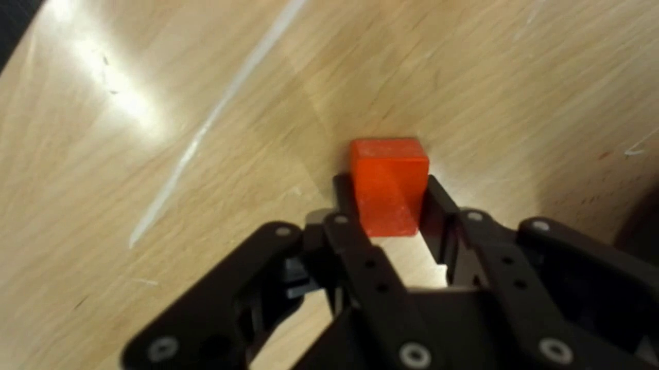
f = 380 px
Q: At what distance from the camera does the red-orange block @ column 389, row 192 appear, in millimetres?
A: 146 mm.
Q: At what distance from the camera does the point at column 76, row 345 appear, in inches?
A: 8.3 in.
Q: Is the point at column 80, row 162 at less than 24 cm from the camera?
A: Yes.
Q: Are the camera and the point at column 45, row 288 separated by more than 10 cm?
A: Yes.
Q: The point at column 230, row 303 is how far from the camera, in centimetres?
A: 8.7 cm.
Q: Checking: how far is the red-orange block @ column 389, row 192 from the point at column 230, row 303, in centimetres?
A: 7.9 cm.
